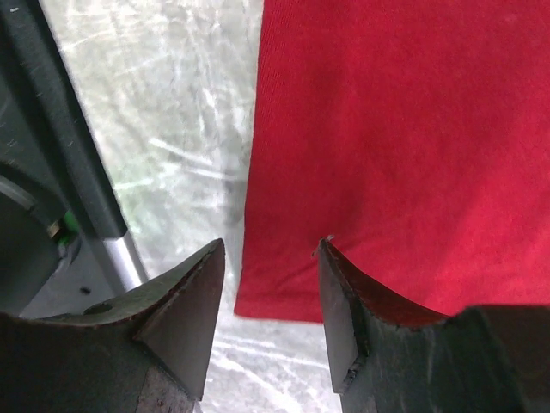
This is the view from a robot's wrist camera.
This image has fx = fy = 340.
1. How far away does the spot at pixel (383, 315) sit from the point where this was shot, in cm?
6.9 cm.
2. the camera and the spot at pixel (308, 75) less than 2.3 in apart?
No.
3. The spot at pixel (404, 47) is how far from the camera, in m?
0.098 m.
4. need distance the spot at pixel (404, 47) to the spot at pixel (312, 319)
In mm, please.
142 mm.
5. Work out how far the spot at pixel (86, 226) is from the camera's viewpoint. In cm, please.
15.7 cm.
